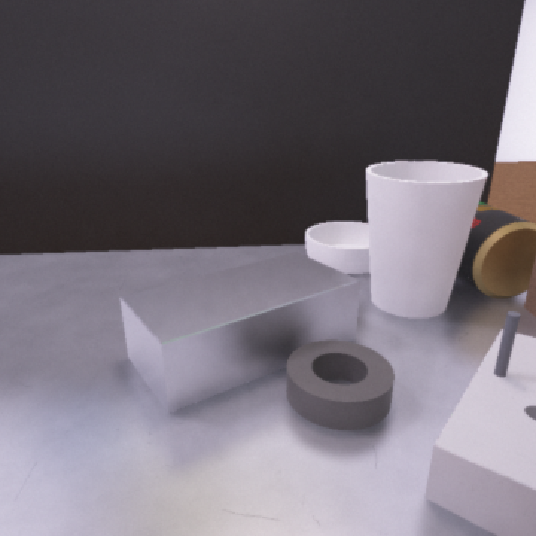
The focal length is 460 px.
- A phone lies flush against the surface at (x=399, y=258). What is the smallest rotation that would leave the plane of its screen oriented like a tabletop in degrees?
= 83
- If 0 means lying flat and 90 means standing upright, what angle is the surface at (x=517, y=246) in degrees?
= 90
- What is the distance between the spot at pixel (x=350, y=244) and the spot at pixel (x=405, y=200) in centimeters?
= 19
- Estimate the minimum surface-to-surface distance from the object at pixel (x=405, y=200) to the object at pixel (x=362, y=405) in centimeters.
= 8
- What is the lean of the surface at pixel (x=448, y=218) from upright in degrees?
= 7
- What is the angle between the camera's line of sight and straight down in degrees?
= 67
